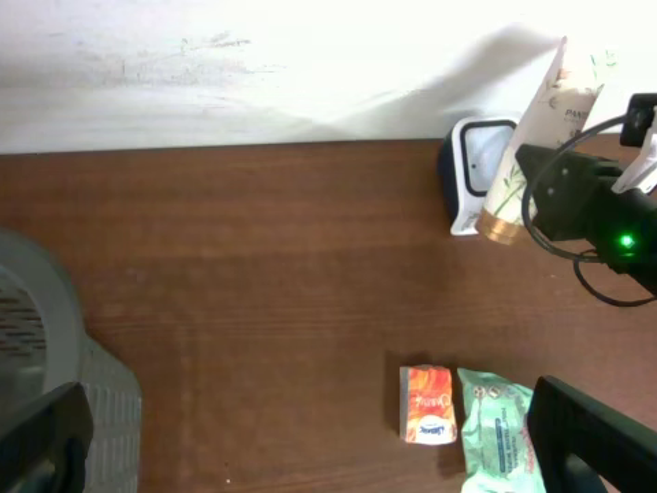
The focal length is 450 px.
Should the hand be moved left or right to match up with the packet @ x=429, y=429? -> Right
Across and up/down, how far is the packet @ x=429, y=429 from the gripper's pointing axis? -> Right 11.9 cm / down 29.6 cm
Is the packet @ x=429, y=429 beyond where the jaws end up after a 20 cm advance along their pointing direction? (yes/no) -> Yes
